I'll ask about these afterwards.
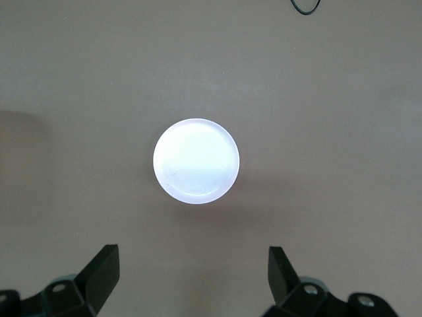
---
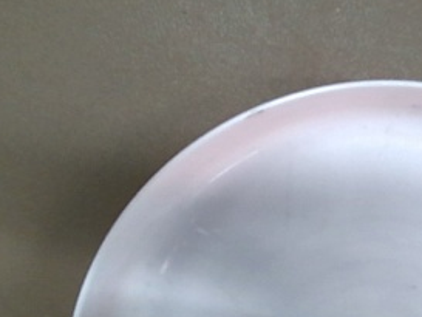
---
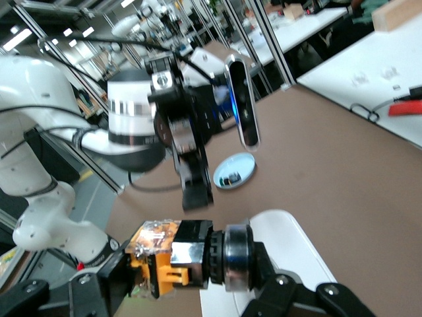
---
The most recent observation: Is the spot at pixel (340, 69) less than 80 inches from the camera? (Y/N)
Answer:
Y.
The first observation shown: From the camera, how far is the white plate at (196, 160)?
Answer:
22.2 inches.
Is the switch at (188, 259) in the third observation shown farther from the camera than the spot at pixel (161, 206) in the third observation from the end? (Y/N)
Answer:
N.
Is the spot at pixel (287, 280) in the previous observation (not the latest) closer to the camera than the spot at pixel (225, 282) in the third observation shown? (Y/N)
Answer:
N.
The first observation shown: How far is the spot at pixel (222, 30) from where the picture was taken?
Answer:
21.0 inches.
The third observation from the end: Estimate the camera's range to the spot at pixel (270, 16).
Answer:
20.9 inches.
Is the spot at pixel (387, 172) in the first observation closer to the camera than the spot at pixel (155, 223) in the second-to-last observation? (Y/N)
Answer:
N.
